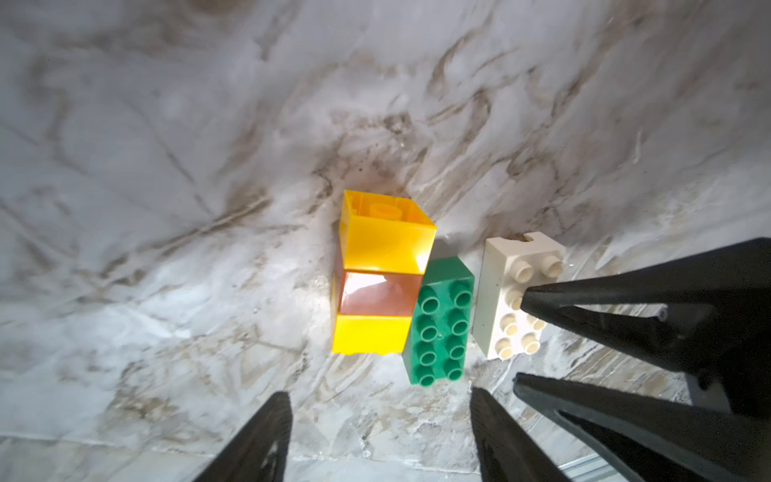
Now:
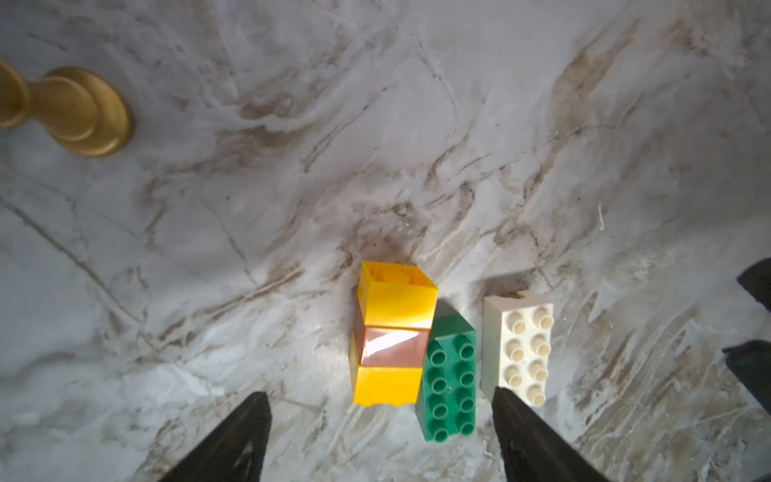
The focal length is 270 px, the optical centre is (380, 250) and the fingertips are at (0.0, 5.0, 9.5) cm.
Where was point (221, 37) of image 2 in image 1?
out of view
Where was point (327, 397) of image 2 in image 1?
[307, 341]
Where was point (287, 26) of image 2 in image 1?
out of view
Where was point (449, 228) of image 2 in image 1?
[454, 152]
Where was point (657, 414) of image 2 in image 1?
[640, 358]
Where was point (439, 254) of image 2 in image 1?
[439, 185]
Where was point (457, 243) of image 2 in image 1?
[463, 172]
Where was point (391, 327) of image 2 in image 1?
[376, 271]
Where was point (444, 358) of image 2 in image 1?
[436, 305]
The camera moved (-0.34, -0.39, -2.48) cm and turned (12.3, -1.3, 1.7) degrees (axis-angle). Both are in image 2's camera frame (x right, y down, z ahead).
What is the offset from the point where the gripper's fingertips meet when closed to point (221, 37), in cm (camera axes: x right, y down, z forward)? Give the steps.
Match in image 1: out of view, so can't triangulate
Estimated depth ≈ 11.2 cm
Right of the camera ≈ -6.6 cm
Down from the camera ≈ -8.2 cm
From the fingertips = (right, down, depth) - fingertips = (-6.6, -8.2, 11.2) - (0.0, 5.0, 9.5) = (-6.6, -13.2, 1.7) cm
Is that point where the fingertips would close? no
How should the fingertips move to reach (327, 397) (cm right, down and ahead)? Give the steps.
Match in image 1: (307, 341)
Lens distortion: small
Corrected for the turn = (307, 341) rotated by (-12.3, 1.3, -1.7) degrees = (310, 413)
Disparity in x = 310 - 327 = -17 px
Pixels from centre = 310 - 380 = -70 px
Depth = (focal length · move right - pixels from centre · move ahead) / disparity = (270 · (-0.34) - (-70) · (-2.48)) / (-17) = (-91.8 - 173.6) / (-17) = -265.4 / (-17) = 15.6 cm
Right of the camera ≈ -3.1 cm
Down from the camera ≈ 7.9 cm
From the fingertips = (right, down, depth) - fingertips = (-3.1, 7.9, 15.6) - (0.0, 5.0, 9.5) = (-3.1, 2.9, 6.1) cm
Is that point where the fingertips would close? no
